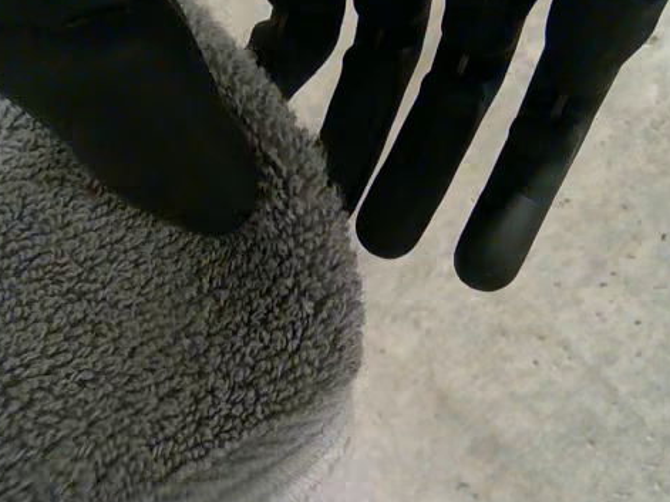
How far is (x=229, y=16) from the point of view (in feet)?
2.434

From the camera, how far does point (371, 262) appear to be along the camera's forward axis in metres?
0.675

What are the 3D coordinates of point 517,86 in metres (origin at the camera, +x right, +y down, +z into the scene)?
(0.199, -0.181, 0.626)

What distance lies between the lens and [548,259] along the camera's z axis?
61.1 cm

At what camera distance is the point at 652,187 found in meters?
0.582

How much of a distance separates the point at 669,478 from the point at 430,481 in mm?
245

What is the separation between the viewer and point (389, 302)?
66.5 cm

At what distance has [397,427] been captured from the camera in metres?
0.659

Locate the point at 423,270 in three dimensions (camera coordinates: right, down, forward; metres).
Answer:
(0.102, 0.023, 0.653)

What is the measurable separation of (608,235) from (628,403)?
6.93 inches

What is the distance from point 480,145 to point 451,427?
32.1 centimetres

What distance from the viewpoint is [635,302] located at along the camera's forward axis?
0.584 metres

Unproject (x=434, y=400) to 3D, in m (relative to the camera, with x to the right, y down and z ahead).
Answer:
(0.115, 0.173, 0.645)

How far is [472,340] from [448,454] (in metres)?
0.135

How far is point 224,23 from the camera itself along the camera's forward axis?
2.442ft

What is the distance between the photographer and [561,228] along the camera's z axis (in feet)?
1.994

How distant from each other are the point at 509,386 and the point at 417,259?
0.572 ft

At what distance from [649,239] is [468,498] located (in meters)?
0.342
